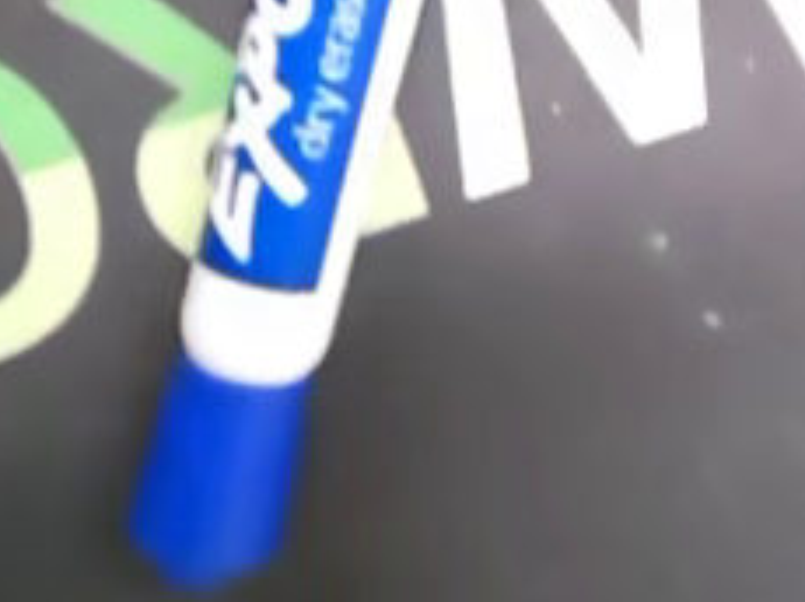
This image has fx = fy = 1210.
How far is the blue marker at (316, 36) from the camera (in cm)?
12.0
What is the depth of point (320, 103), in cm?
12.4
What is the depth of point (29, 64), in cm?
14.3
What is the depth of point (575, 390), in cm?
14.8
